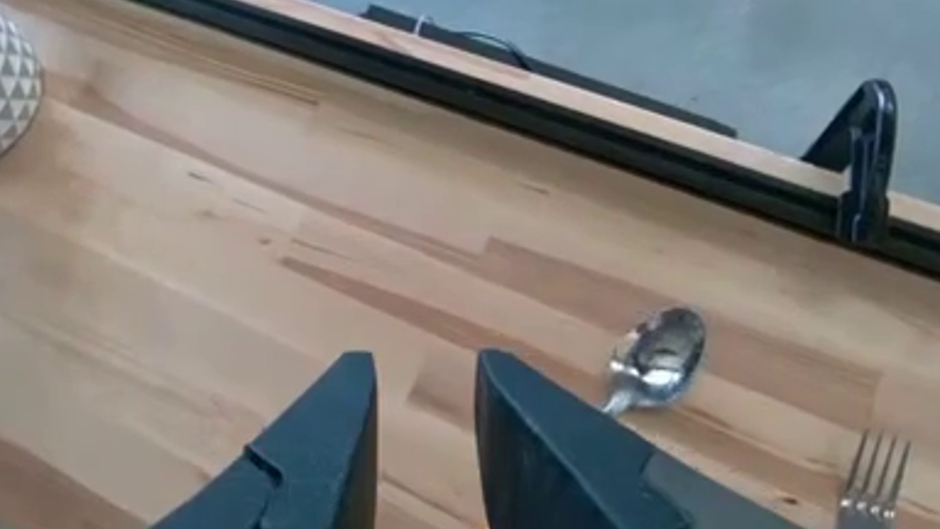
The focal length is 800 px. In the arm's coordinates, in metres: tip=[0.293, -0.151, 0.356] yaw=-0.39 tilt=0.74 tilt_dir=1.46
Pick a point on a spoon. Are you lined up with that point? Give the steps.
Spoon: at (654, 358)
Going straight down, the gripper lands at: (536, 500)
Gap right in the picture ≈ 0.070 m
Gap up in the picture ≈ 0.075 m
Picture right, in the arm's axes = (cos(yaw), sin(yaw)) = (cos(-0.39), sin(-0.39)) = (0.925, -0.380)
Picture up, in the arm's axes = (-sin(yaw), cos(yaw)) = (0.380, 0.925)
Move = gap right · picture right + gap up · picture up = 0.070 · (0.925, -0.380) + 0.075 · (0.380, 0.925) = (0.093, 0.043) m
Target = tip + move = (0.293, -0.151) + (0.093, 0.043) = (0.386, -0.108) m
Distance to move = √(0.093² + 0.043²) = 0.102 m
Lined up (within 0.02 m)? 0.102 ≥ 0.02, so no
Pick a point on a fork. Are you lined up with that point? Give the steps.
Fork: at (867, 505)
Going straight down, the gripper lands at: (536, 500)
Gap right in the picture ≈ 0.169 m
Gap up in the picture ≈ -0.003 m
Picture right, in the arm's axes = (cos(yaw), sin(yaw)) = (cos(-0.39), sin(-0.39)) = (0.925, -0.380)
Picture up, in the arm's axes = (-sin(yaw), cos(yaw)) = (0.380, 0.925)
Move = gap right · picture right + gap up · picture up = 0.169 · (0.925, -0.380) + (-0.003) · (0.380, 0.925) = (0.155, -0.067) m
Target = tip + move = (0.293, -0.151) + (0.155, -0.067) = (0.448, -0.218) m
Distance to move = √(0.155² + (-0.067)²) = 0.169 m
Lined up (within 0.02 m)? 0.169 ≥ 0.02, so no
